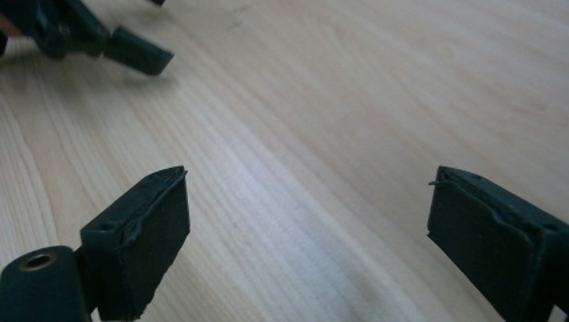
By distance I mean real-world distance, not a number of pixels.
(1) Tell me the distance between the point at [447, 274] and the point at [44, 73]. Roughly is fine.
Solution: 12 in
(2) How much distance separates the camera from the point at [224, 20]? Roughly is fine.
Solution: 11 in
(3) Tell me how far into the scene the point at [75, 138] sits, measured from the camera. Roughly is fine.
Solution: 8 in
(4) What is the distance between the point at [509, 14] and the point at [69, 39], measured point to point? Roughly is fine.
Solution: 14 in
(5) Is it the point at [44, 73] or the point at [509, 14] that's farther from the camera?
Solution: The point at [509, 14]
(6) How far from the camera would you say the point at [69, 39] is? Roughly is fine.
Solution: 7 in
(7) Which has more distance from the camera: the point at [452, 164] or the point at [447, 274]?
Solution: The point at [452, 164]
